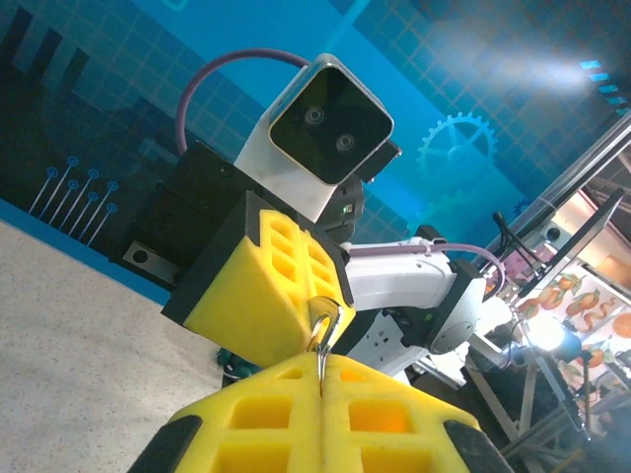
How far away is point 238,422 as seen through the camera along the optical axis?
68 mm

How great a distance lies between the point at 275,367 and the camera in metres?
0.082

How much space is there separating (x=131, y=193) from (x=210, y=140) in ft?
0.583

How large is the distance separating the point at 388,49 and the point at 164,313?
2.028 feet

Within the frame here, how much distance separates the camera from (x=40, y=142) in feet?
2.105

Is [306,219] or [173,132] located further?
[173,132]

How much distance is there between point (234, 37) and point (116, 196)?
347 millimetres

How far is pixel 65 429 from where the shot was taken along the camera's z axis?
1.484 feet

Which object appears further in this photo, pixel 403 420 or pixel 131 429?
pixel 131 429

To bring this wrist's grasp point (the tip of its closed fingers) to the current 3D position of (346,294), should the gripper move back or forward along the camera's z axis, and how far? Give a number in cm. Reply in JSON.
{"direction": "forward", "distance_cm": 5.3}

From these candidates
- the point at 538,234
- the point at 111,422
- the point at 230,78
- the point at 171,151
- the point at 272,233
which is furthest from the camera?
the point at 538,234

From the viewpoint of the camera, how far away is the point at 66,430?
17.81 inches

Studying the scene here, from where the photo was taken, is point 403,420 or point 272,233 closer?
point 403,420

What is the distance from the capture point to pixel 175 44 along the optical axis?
59.7 cm

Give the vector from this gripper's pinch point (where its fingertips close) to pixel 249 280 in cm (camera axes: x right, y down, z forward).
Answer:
(-2.1, -2.1, 2.1)

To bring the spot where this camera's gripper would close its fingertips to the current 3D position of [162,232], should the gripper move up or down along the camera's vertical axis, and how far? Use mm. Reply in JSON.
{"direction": "up", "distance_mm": 36}

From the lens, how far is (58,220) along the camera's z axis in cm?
70.2

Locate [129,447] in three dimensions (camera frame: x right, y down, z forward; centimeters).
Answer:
(-23.7, 27.0, 48.4)

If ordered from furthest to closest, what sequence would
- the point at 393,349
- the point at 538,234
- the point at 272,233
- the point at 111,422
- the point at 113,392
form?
the point at 538,234 → the point at 113,392 → the point at 111,422 → the point at 393,349 → the point at 272,233

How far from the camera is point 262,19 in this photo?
1.944 ft

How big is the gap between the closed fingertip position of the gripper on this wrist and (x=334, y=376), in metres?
0.016

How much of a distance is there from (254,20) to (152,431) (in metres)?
0.621

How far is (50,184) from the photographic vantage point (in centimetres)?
67.3

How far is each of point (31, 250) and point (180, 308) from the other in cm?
64.6

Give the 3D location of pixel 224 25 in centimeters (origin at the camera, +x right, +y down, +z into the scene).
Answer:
(-14.2, -32.8, 59.2)

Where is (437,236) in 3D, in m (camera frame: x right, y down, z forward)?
(0.135, 0.000, 0.425)

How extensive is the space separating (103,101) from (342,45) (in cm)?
40.2
